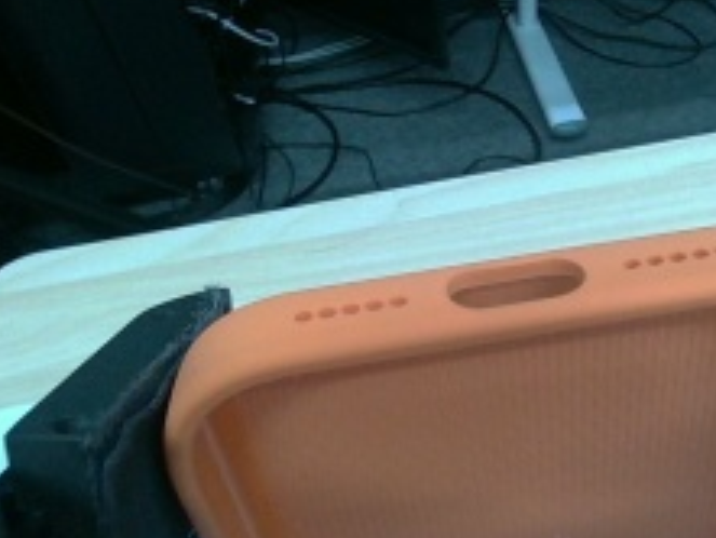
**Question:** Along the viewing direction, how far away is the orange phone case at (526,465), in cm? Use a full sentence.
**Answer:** The estimated depth of the orange phone case at (526,465) from the camera is 8.1cm.

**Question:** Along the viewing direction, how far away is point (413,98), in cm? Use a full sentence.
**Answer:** The estimated depth of point (413,98) from the camera is 143.2cm.

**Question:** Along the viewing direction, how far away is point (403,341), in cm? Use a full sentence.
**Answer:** The estimated depth of point (403,341) from the camera is 6.8cm.

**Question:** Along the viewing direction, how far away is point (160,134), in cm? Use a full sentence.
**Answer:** The estimated depth of point (160,134) from the camera is 123.3cm.

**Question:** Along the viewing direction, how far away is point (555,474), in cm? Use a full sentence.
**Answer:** The estimated depth of point (555,474) from the camera is 8.2cm.

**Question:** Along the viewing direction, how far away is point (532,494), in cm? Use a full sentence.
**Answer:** The estimated depth of point (532,494) from the camera is 8.4cm.

